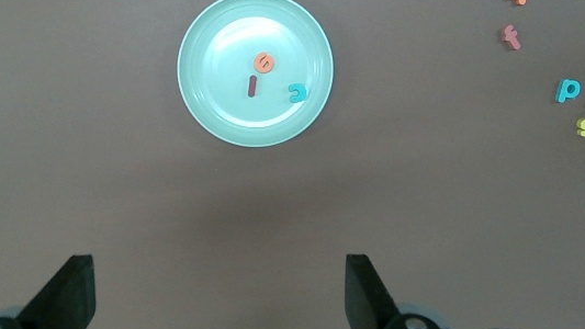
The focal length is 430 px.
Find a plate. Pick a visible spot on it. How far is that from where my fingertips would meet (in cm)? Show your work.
Where the fingertips would meet: at (221, 264), depth: about 16.4 cm
Plate: at (248, 26), depth: about 55.1 cm
Forward = object depth - fingertip depth = 55.1 - 16.4 = 38.7 cm
Right of the fingertips: about 1.1 cm
Down from the fingertips: about -16.1 cm
Total distance = sqrt(forward^2 + right^2 + down^2) = sqrt(38.7^2 + 1.1^2 + (-16.1)^2) = 41.9 cm
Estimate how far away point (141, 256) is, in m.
0.590
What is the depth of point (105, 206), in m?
0.582
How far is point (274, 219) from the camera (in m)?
0.583
